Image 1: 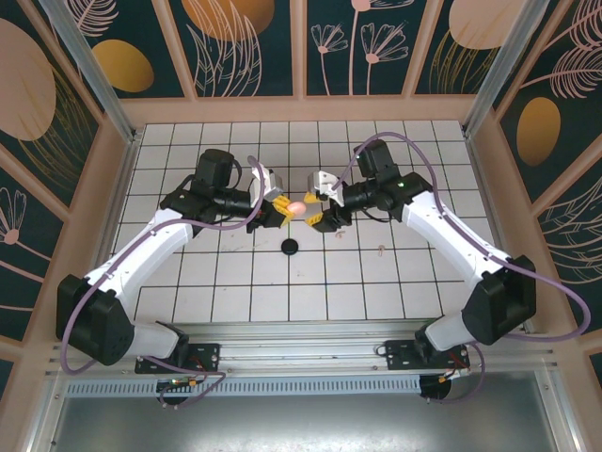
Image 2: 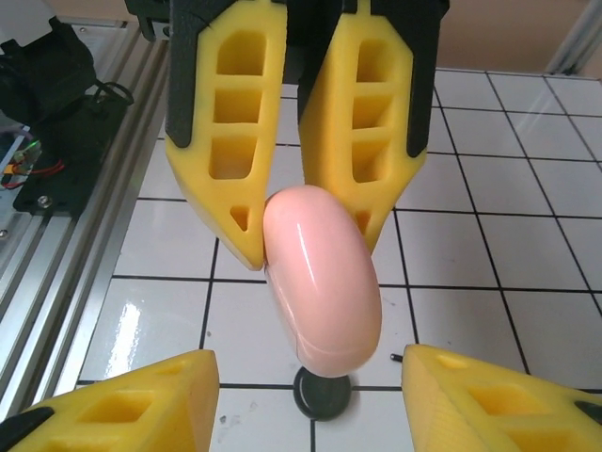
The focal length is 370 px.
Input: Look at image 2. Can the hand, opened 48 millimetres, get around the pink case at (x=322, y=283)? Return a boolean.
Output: true
